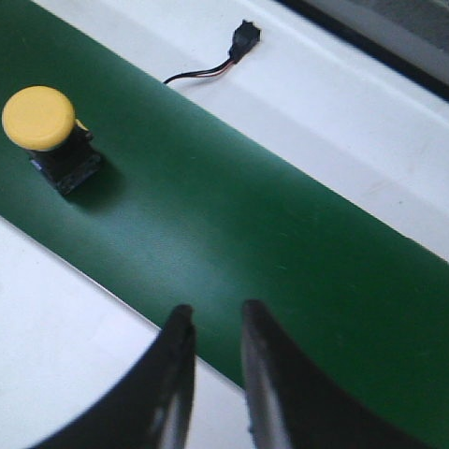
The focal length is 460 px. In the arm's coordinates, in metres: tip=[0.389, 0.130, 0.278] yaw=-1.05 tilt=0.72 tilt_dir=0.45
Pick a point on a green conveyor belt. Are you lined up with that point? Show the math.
Green conveyor belt: pixel (194, 217)
Where the gripper would land if lowered vertically: (211, 368)
Gap right in the picture ≈ -0.011 m
Gap up in the picture ≈ 0.097 m
Picture right, in the arm's axes = (cos(yaw), sin(yaw)) = (cos(-1.05), sin(-1.05)) = (0.498, -0.867)
Picture up, in the arm's axes = (-sin(yaw), cos(yaw)) = (0.867, 0.498)
Move = gap right × picture right + gap up × picture up = -0.011 × (0.498, -0.867) + 0.097 × (0.867, 0.498) = (0.079, 0.058) m
Target = tip + move = (0.389, 0.130) + (0.079, 0.058) = (0.468, 0.188) m
Length of the move = √(0.079² + 0.058²) = 0.098 m
Lined up (within 0.02 m)? 0.098 ≥ 0.02, so no
